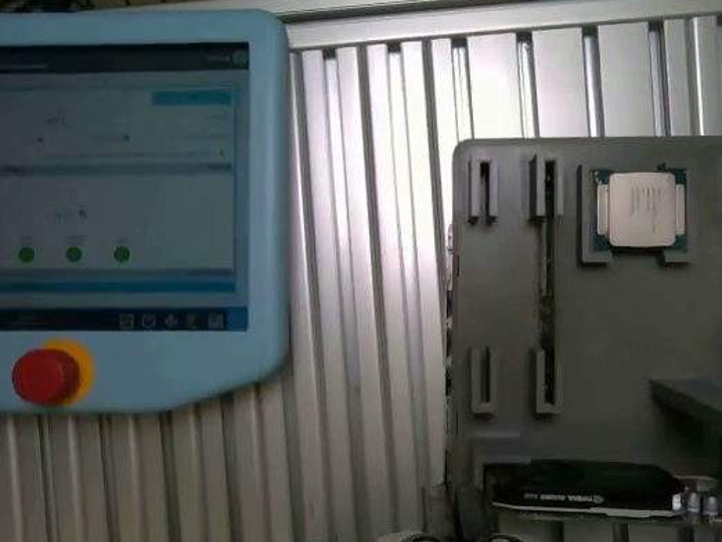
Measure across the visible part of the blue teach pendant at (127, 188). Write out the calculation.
Physical span ≈ 22.5 cm
Endpoints: (127, 14), (127, 411)
Span in the image = 411 - 14 = 397 px
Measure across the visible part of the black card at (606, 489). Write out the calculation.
Physical span ≈ 9.5 cm
Endpoints: (484, 483), (685, 493)
Span in the image = √((685 - 484)² + (493 - 483)²) = 201 px
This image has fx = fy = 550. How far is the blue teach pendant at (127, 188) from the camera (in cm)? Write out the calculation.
Distance = focal length · physical span / span in the image = 550 · 22.5 / 397 = 31.2 cm
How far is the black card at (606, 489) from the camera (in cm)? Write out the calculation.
Distance = focal length · physical span / span in the image = 550 · 9.5 / 201 = 26.0 cm
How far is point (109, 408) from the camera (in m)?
0.303
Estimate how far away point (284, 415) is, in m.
0.342
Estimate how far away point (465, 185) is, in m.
0.323
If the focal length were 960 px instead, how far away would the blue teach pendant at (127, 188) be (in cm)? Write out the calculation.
Distance = focal length · physical span / span in the image = 960 · 22.5 / 397 = 54.4 cm
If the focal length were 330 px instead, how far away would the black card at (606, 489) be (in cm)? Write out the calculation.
Distance = focal length · physical span / span in the image = 330 · 9.5 / 201 = 15.6 cm
